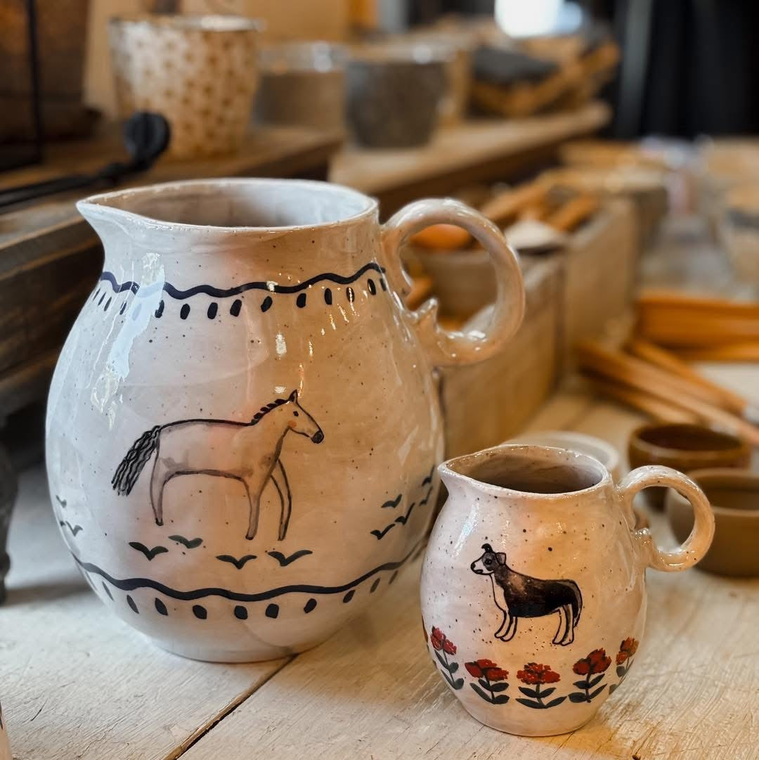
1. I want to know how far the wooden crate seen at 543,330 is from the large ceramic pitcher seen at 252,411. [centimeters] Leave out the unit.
39.5
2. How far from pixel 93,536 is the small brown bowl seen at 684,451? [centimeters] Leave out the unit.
36.8
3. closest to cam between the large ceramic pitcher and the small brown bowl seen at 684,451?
large ceramic pitcher
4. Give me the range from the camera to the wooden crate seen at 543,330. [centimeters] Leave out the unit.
111.4
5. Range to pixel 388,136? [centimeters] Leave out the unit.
137.5
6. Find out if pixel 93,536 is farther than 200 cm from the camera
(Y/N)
N.
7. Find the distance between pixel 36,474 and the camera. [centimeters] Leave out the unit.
101.1
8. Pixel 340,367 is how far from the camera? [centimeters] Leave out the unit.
77.5
